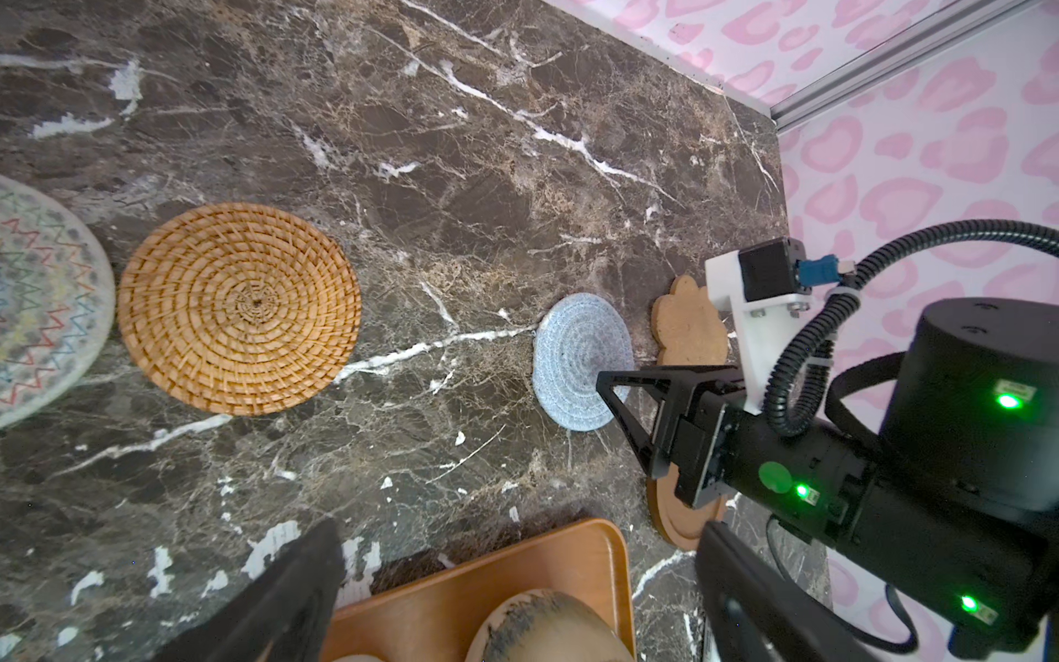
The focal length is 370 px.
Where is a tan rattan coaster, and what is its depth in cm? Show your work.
Position in the image: (240, 291)
Edges: (227, 413), (251, 204)
Size in pixels = √((251 - 227)² + (413 - 204)²) = 210 px
Real size ≈ 10.5 cm
Depth = focal length × real size / size in pixels = 370 × 10.5 / 210 = 18.5 cm
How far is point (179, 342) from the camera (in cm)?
18.3
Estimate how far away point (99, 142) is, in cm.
17.9
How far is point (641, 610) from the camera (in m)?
0.322
